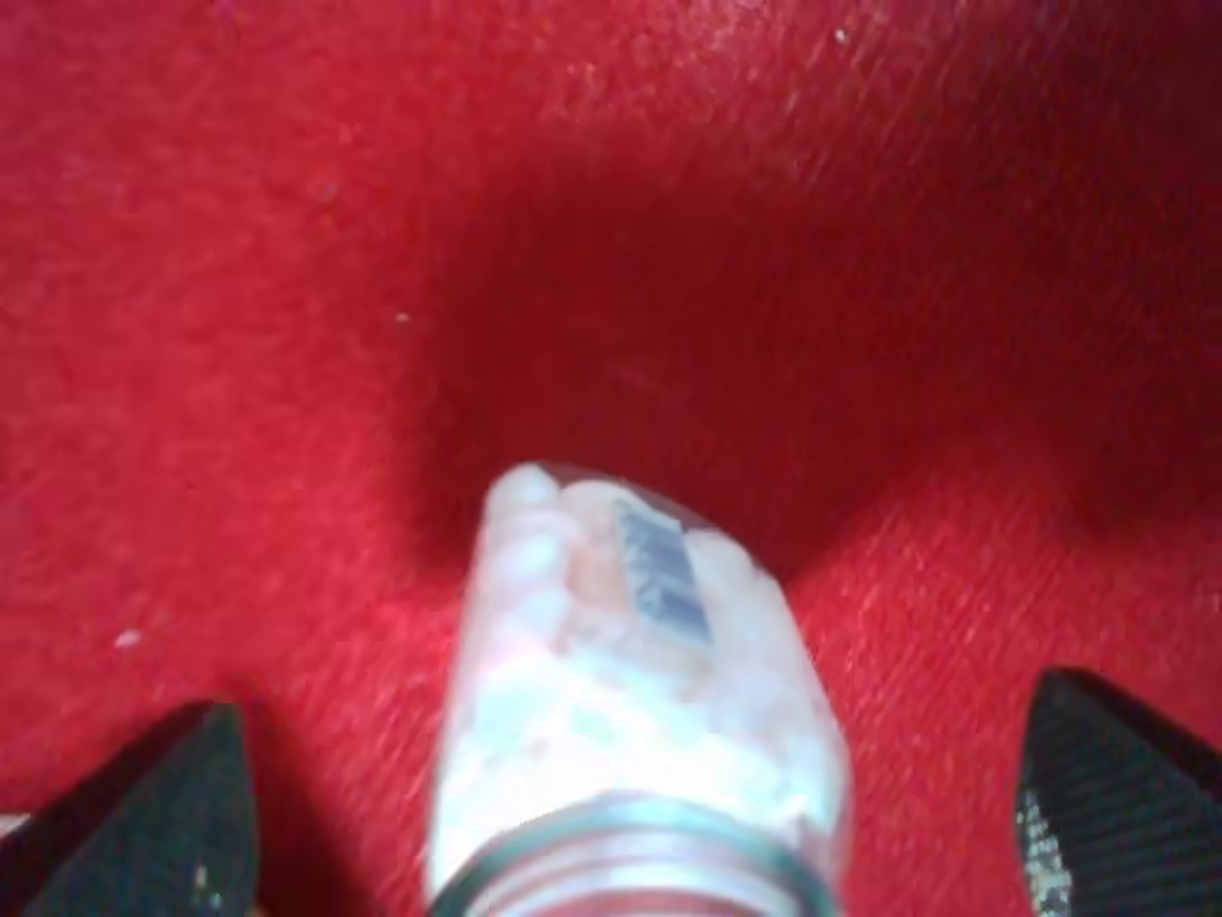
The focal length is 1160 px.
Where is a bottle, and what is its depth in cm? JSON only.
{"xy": [642, 759], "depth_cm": 9.5}
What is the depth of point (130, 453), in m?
0.15
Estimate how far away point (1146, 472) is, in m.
0.16
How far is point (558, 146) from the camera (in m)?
0.14
